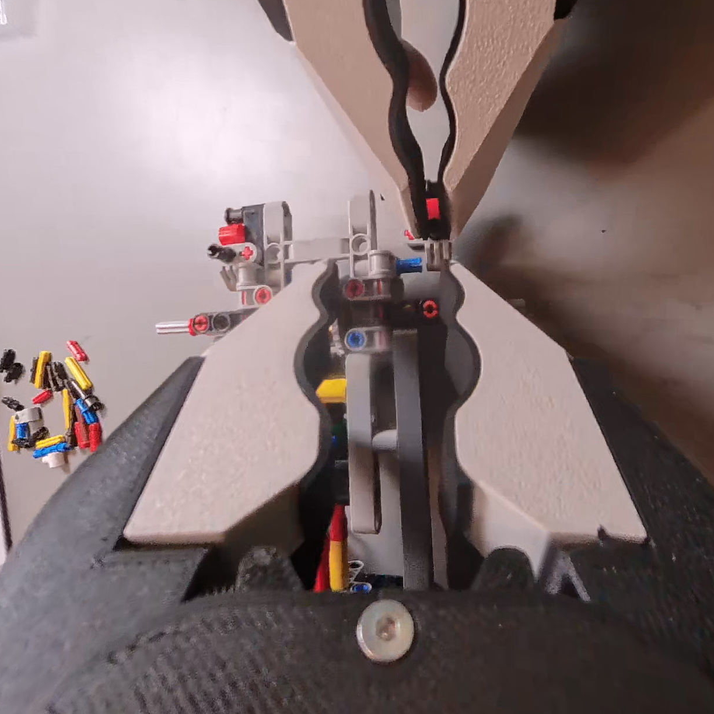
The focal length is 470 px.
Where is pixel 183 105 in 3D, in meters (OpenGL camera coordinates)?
(-0.086, 0.129, -0.231)

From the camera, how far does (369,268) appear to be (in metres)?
0.146

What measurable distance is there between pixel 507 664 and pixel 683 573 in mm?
28

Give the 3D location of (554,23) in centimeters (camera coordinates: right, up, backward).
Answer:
(4.2, 7.0, -8.8)

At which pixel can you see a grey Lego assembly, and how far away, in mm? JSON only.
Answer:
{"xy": [375, 416], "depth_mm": 149}

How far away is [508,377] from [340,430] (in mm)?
82

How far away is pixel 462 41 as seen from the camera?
0.095 m

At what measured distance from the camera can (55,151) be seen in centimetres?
28.4

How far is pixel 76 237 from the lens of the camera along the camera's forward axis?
0.282 meters

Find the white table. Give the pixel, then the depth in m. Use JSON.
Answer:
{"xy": [102, 112], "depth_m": 0.261}

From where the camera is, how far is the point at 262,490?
7.2 centimetres

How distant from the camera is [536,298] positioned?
0.521ft

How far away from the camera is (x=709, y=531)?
0.208ft

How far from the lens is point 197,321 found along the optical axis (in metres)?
0.169
